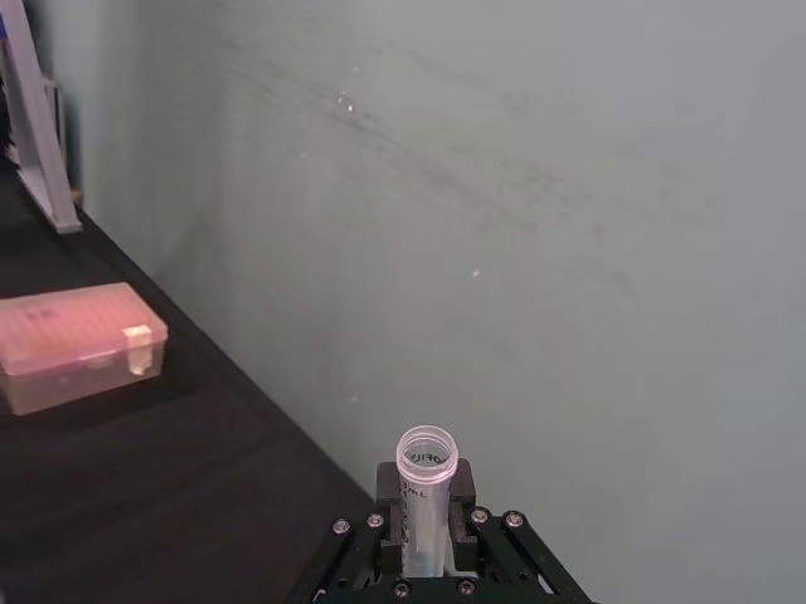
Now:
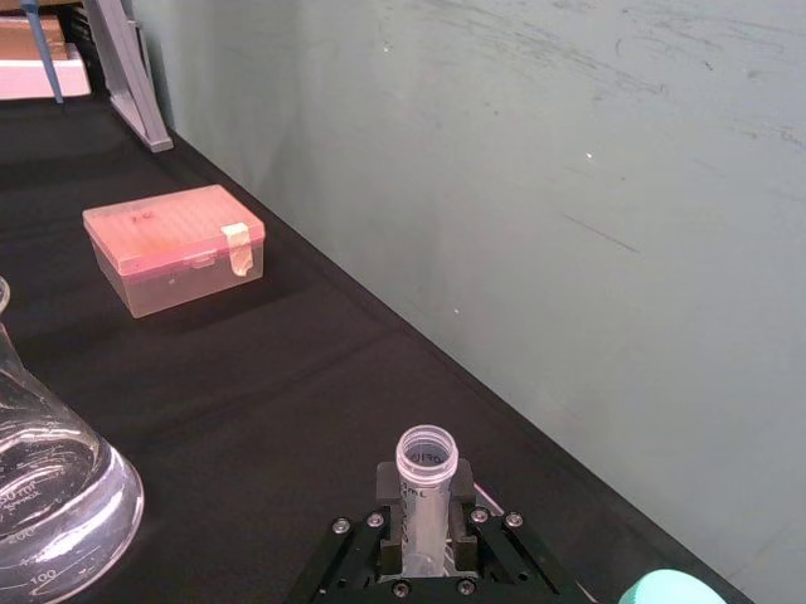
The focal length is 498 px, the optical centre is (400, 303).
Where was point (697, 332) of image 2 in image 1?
[561, 435]
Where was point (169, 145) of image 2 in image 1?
[77, 228]
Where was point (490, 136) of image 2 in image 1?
[393, 245]
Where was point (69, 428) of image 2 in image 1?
out of view
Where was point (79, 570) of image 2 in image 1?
out of view
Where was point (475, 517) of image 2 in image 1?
on the gripper
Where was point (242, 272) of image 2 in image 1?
[139, 370]
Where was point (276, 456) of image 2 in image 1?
[154, 567]
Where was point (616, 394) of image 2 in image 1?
[495, 488]
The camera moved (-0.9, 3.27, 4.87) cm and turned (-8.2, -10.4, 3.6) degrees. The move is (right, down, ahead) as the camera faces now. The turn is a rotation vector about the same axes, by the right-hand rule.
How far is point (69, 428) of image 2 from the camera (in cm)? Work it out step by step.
Match in image 1: out of view, so can't triangulate
Depth: about 21.9 cm
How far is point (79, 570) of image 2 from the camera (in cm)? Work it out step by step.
Match in image 1: out of view, so can't triangulate
Depth: about 22.8 cm
